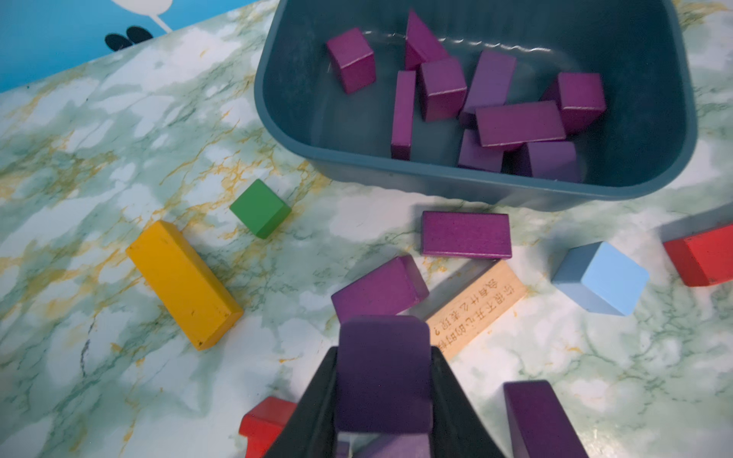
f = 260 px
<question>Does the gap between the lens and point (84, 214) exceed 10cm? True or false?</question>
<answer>True</answer>
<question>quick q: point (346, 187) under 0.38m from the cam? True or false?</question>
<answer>True</answer>
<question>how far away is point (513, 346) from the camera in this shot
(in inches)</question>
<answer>6.7in</answer>
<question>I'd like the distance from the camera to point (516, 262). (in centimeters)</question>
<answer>18.3cm</answer>
